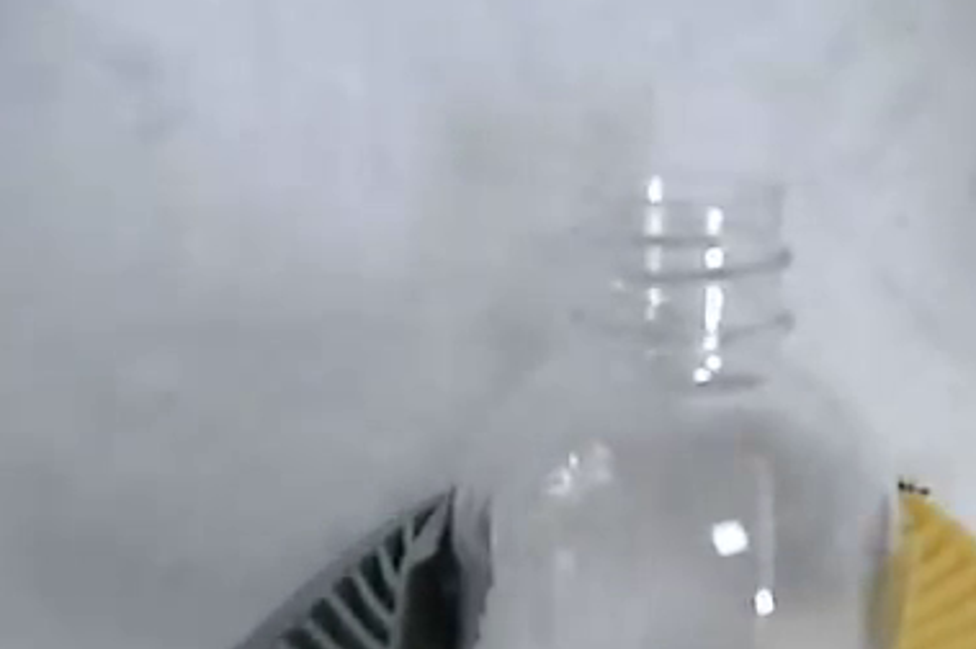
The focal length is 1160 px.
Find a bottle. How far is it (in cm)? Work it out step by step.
Pixel: (675, 503)
Edge pixels: (464, 573), (879, 573)
Size in pixels = 879 − 464 = 415 px
Real size ≈ 4.9 cm
Distance from the camera = focal length × real size / size in pixels = 1160 × 4.9 / 415 = 13.7 cm
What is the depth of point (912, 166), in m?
0.121
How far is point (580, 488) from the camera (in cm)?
13.5
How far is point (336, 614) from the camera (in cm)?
12.0
